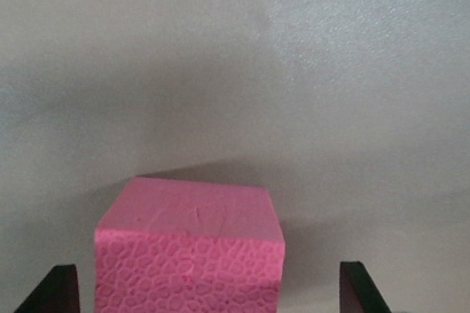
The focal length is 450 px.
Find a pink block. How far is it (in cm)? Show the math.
Pixel: (192, 251)
Endpoints: (96, 279), (279, 286)
Size in pixels = √((279 - 96)² + (286 - 279)²) = 183 px
True size ≈ 5.7 cm
Distance = focal length · true size / size in pixels = 450 · 5.7 / 183 = 14.0 cm
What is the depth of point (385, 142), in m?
0.196
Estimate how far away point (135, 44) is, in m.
0.188
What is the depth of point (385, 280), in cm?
20.3
